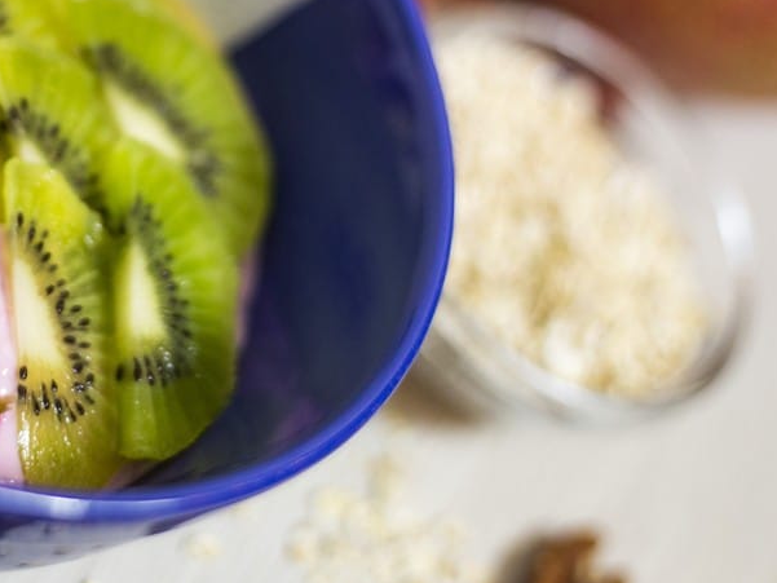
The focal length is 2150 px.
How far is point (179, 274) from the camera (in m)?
0.284
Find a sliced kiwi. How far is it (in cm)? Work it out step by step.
Pixel: (60, 330)
Endpoints: (42, 166), (75, 485)
Span in pixels = √((75 − 42)² + (485 − 166)²) = 321 px
Physical span ≈ 4.1 cm
Distance = focal length × physical span ÷ span in pixels = 2150 × 4.1 ÷ 321 = 27.5 cm
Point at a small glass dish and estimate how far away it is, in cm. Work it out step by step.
Pixel: (681, 184)
Endpoints: (583, 423), (617, 44)
Span in pixels = √((617 − 583)² + (423 − 44)²) = 381 px
Physical span ≈ 6.4 cm
Distance = focal length × physical span ÷ span in pixels = 2150 × 6.4 ÷ 381 = 36.1 cm
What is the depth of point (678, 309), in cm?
35.1
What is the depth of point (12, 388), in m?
0.260
